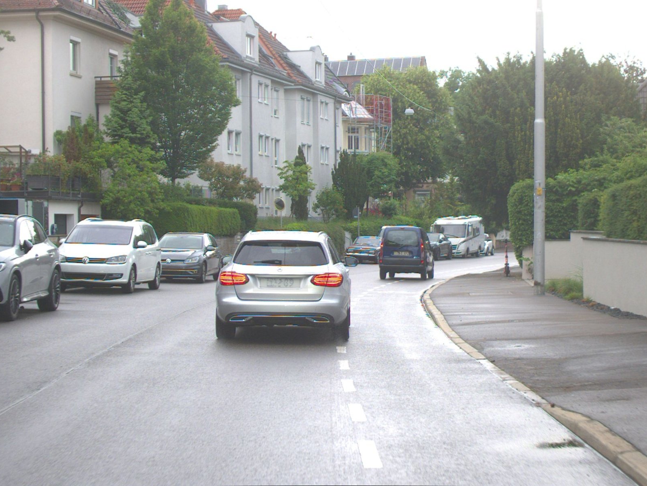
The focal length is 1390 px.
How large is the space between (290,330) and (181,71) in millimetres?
39530

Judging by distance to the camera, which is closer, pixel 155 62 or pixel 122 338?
pixel 122 338

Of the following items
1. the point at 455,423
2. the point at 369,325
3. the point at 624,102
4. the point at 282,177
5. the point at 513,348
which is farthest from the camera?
the point at 282,177

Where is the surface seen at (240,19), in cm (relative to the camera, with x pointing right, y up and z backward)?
(-443, 1180, -7374)

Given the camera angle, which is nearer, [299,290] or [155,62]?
[299,290]

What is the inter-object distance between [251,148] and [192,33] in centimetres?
1668

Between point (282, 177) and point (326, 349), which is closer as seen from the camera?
point (326, 349)

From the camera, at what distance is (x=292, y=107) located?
261 feet

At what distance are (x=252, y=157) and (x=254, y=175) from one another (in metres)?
7.96

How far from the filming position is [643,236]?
78.4 feet

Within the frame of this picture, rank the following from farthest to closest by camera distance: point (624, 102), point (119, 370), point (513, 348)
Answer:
point (624, 102)
point (513, 348)
point (119, 370)

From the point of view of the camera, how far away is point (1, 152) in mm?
54521

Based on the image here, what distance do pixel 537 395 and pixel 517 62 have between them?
42197 millimetres

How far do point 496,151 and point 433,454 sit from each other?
4328 centimetres

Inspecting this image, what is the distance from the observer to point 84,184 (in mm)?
49891

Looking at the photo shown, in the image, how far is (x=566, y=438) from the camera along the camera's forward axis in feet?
31.5

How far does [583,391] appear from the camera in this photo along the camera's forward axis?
12.3 metres

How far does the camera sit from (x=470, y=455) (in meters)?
8.88

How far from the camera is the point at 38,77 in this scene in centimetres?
5416

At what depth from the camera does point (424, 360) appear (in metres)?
15.2

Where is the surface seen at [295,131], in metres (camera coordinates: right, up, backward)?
(-1.62, 6.38, -79.86)

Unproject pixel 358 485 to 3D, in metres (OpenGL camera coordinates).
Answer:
(0.20, -1.35, -7.78)

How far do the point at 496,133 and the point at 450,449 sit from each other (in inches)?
1706
